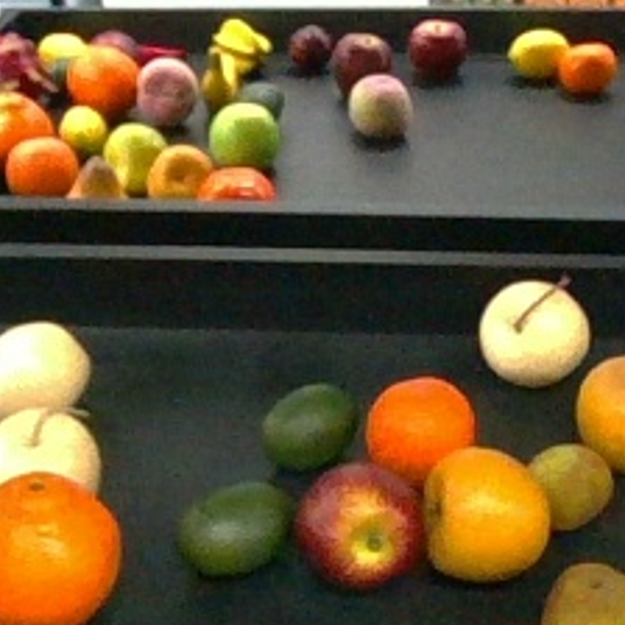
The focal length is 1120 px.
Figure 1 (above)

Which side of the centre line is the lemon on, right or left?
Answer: right
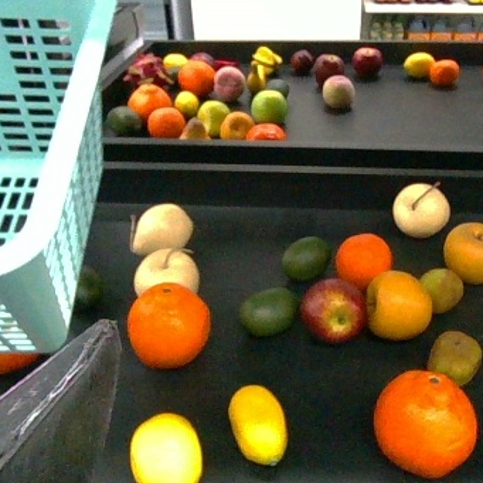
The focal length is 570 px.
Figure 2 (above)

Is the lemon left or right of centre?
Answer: left
